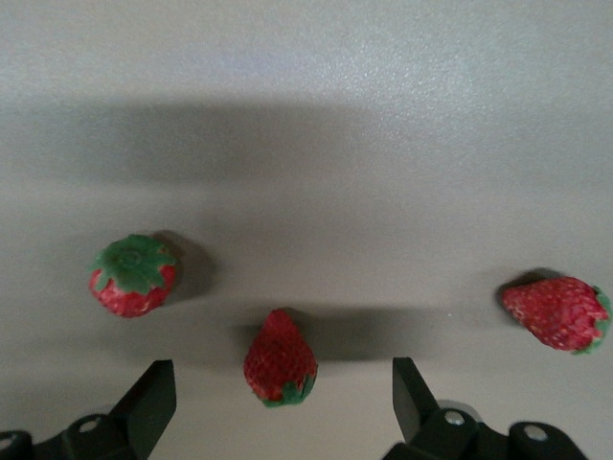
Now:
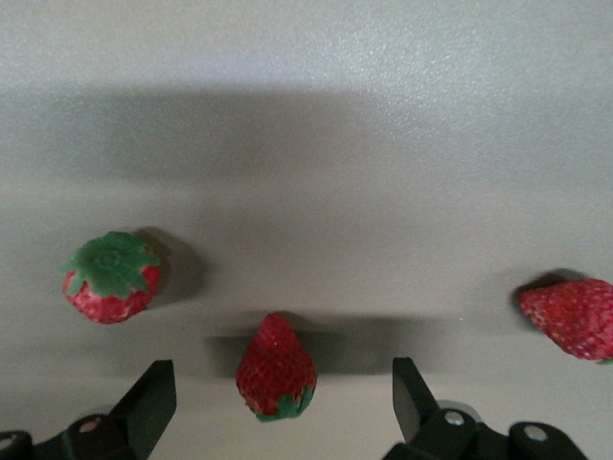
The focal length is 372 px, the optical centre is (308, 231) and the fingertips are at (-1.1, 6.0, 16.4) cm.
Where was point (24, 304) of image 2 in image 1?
[50, 300]
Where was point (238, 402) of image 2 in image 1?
[245, 388]
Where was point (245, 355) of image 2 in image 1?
[252, 346]
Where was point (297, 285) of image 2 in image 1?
[299, 282]
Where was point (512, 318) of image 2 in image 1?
[496, 313]
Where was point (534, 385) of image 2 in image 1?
[518, 375]
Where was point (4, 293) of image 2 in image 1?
[32, 290]
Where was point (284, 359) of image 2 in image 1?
[288, 351]
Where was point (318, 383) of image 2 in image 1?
[319, 372]
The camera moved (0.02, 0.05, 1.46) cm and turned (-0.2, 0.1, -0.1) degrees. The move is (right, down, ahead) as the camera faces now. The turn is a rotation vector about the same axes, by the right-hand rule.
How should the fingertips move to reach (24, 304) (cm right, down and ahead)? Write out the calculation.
In image 1: (50, 300)
Lens distortion: small
With the camera's turn undone = (50, 300) rotated by (0.2, -0.1, 0.1) degrees = (49, 298)
Disparity in x = 49 − 24 = 25 px
Pixels from centre = 49 − 308 = -259 px
Depth = (focal length × move right − pixels from centre × move ahead) / disparity = (372 × 0.02 − (-259) × 1.46) / 25 = (7.44 − (-378.14)) / 25 = 385.58 / 25 = 15.4 cm
Right of the camera ≈ -11.9 cm
Down from the camera ≈ 3.1 cm
Offset = (right, down, depth) − fingertips = (-11.9, 3.1, 15.4) − (-1.1, 6.0, 16.4) = (-10.8, -2.9, -1.0) cm
Between the fingers? no
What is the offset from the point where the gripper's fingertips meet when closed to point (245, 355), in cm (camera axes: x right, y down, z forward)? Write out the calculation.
In image 1: (252, 346)
Lens distortion: small
With the camera's turn undone = (252, 346) rotated by (0.2, -0.1, 0.1) degrees = (251, 345)
Disparity in y = 345 − 355 = -10 px
Pixels from centre = 345 − 231 = 114 px
Depth = (focal length × move down − pixels from centre × move ahead) / disparity = (372 × 0.05 − 114 × 1.46) / (-10) = (18.6 − 166.44) / (-10) = -147.84 / (-10) = 14.8 cm
Right of the camera = (x − centre x) × depth / focal length = (245 − 308) × 14.8 / 372 = -2.5 cm
Down from the camera = (y − centre y) × depth / focal length = (355 − 231) × 14.8 / 372 = 4.9 cm
Offset = (right, down, depth) − fingertips = (-2.5, 4.9, 14.8) − (-1.1, 6.0, 16.4) = (-1.4, -1.1, -1.6) cm
Between the fingers? maybe
